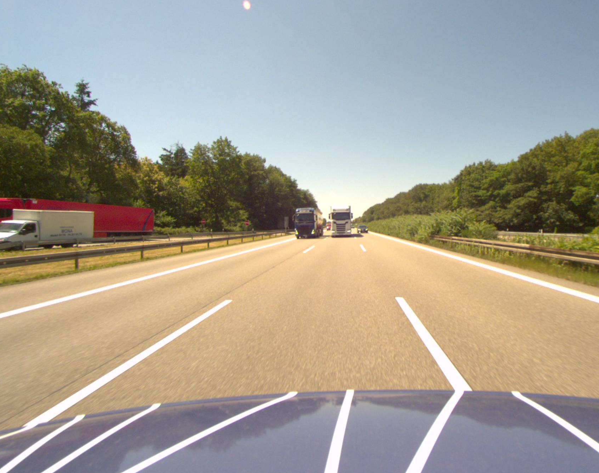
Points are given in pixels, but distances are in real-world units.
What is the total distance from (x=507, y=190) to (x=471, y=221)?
59.9 metres

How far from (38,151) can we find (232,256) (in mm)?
28671

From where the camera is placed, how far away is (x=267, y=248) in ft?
81.8

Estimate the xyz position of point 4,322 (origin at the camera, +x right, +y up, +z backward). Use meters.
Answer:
(-5.53, -1.64, -7.26)

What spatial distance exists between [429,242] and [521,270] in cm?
1317

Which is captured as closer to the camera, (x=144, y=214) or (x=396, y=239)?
(x=396, y=239)

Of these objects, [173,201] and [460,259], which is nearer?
[460,259]

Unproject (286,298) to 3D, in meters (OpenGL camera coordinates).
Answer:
(-0.21, -1.43, -7.63)

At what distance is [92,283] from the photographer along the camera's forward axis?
11.4m

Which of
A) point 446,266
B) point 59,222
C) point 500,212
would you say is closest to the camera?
point 446,266

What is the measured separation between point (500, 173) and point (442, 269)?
72315mm

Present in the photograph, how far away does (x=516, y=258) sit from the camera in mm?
10570

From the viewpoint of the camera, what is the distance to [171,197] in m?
73.0

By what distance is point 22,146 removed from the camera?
116 feet

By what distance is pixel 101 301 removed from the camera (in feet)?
27.9

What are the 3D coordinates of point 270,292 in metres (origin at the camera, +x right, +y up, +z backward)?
(-0.63, -1.41, -8.43)

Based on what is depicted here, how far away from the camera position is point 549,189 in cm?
5571

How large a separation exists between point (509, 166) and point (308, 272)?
7609 cm

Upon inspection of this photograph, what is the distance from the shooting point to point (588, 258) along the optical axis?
274 inches

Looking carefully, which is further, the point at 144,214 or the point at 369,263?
the point at 144,214

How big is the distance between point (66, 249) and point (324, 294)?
79.0ft

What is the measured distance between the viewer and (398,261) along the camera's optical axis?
13337 mm

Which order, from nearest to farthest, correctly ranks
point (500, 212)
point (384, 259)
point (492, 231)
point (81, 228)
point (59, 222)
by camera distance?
point (384, 259)
point (492, 231)
point (59, 222)
point (81, 228)
point (500, 212)
